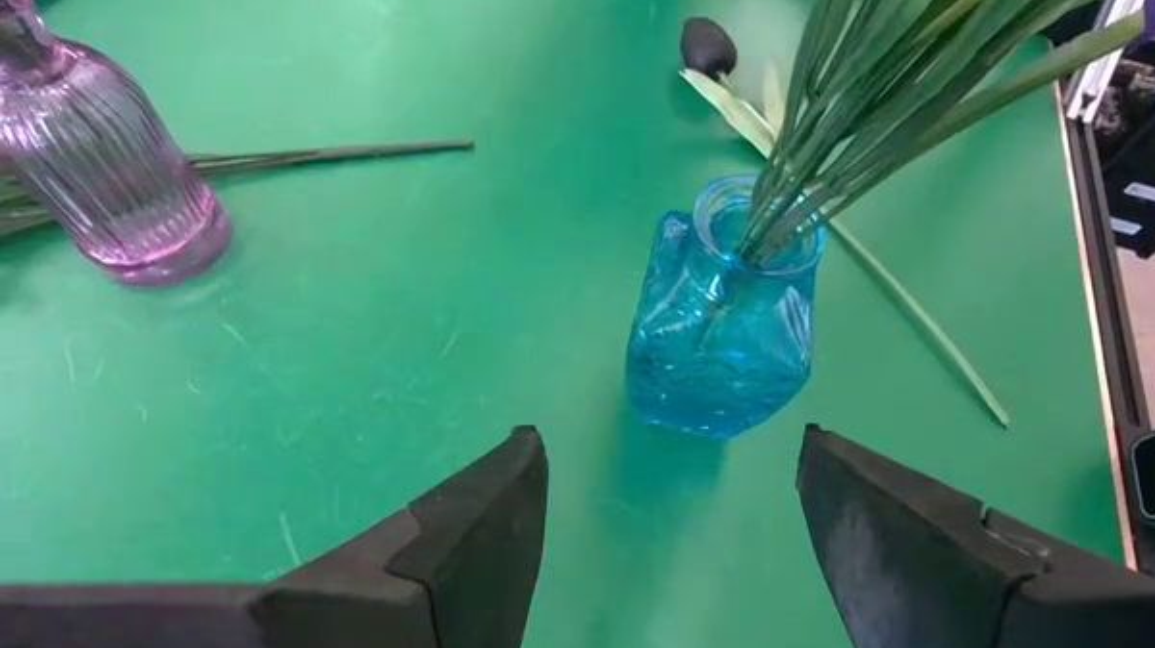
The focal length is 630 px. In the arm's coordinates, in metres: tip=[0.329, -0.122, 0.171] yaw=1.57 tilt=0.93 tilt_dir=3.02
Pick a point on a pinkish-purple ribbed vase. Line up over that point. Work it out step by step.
Pinkish-purple ribbed vase: pixel (116, 170)
Where the gripper would land: (581, 622)
Offset right in the picture ≈ -0.213 m
Offset up in the picture ≈ 0.166 m
Picture right, in the arm's axes = (cos(yaw), sin(yaw)) = (cos(1.57), sin(1.57)) = (0.001, 1.000)
Picture up, in the arm's axes = (-sin(yaw), cos(yaw)) = (-1.000, 0.001)
Move = offset right * picture right + offset up * picture up = -0.213 * (0.001, 1.000) + 0.166 * (-1.000, 0.001) = (-0.166, -0.213) m
Target = tip + move = (0.329, -0.122) + (-0.166, -0.213) = (0.163, -0.335) m
Length of the move = sqrt((-0.166)^2 + (-0.213)^2) = 0.270 m
Lined up before the move (within 0.02 m)? 0.270 >= 0.02, so no
